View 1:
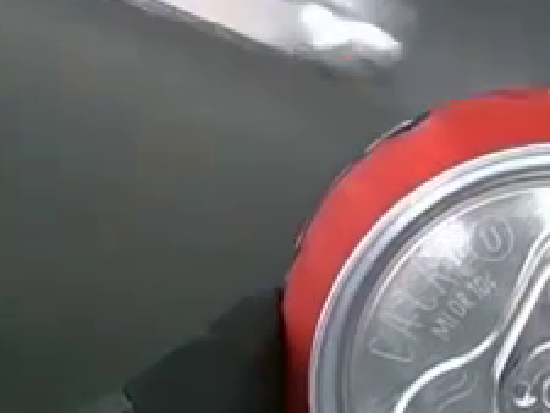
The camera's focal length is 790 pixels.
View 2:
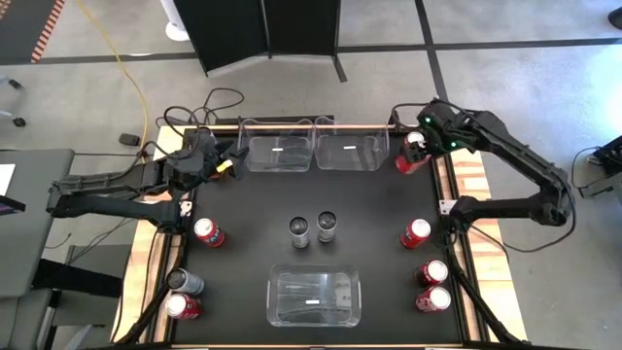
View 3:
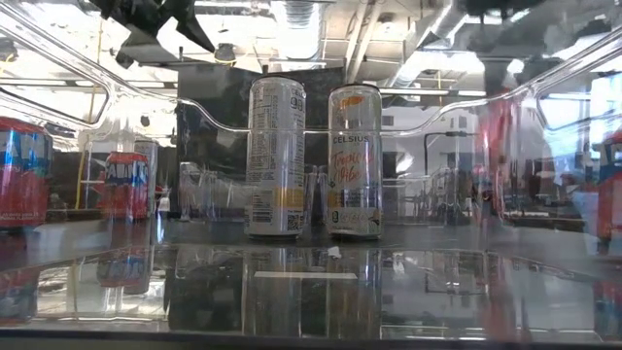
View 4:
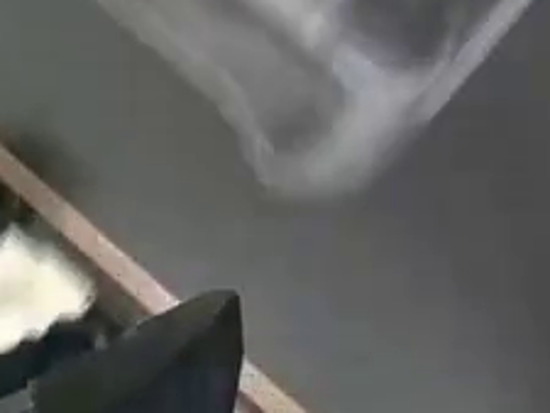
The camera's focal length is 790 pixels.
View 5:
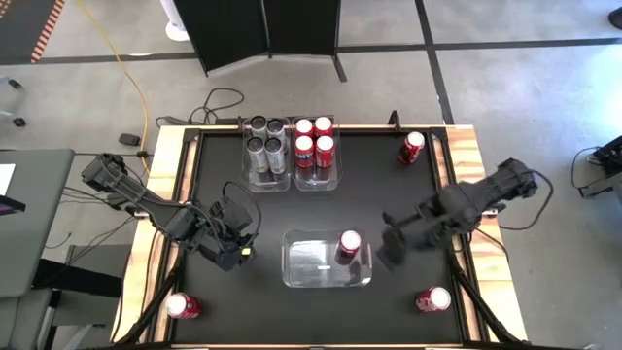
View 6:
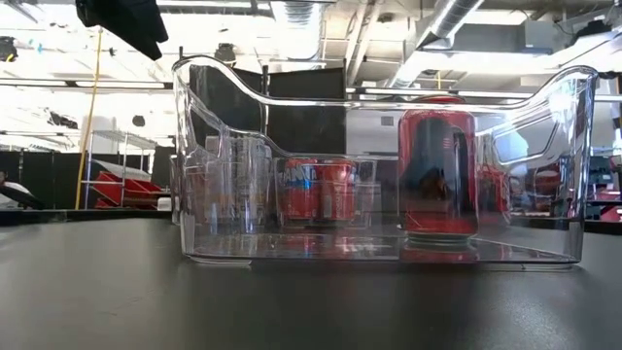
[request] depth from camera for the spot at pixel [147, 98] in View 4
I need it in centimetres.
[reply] About 40.5 centimetres from the camera.
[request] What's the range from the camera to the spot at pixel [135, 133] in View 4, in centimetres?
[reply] It's about 41.3 centimetres away.
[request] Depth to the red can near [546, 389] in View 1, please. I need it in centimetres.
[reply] About 7.9 centimetres from the camera.
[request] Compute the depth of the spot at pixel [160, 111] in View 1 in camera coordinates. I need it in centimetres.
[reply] The spot at pixel [160, 111] in View 1 sits about 34.9 centimetres away.
